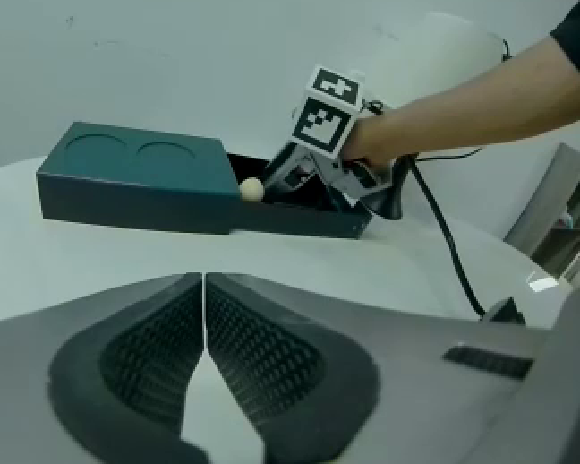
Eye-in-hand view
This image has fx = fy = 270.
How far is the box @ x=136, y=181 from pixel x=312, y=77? approx. 237 mm
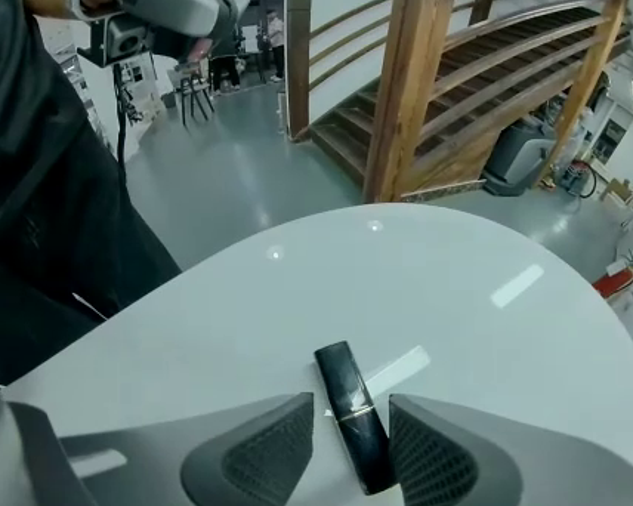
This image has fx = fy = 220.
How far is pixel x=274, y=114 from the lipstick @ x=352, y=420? approx. 3275 mm
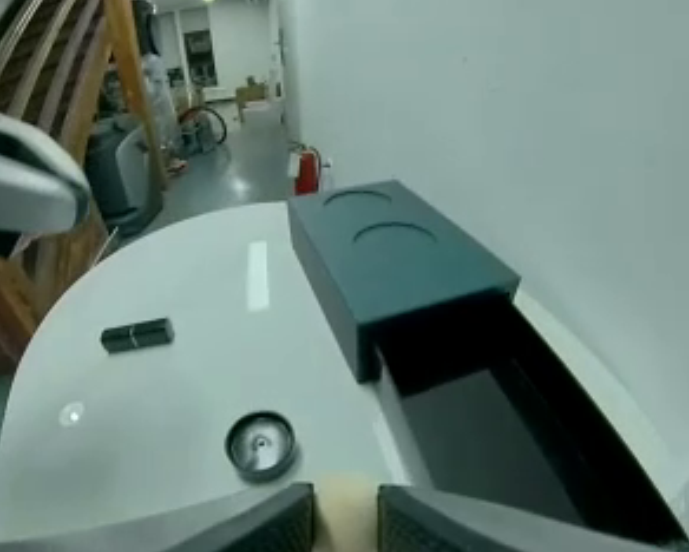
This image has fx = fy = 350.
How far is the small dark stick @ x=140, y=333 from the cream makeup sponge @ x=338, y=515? approx. 298 mm
